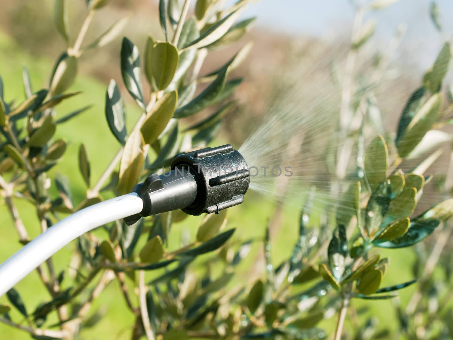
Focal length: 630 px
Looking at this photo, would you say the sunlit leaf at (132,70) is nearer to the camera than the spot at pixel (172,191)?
No
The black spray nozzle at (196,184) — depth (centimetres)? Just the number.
30.1
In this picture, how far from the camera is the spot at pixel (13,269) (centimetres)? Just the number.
25.3
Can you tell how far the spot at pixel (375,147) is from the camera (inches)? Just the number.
13.5
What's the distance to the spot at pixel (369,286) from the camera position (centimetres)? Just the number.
34.3
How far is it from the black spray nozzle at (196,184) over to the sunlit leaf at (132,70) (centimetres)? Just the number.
9.7
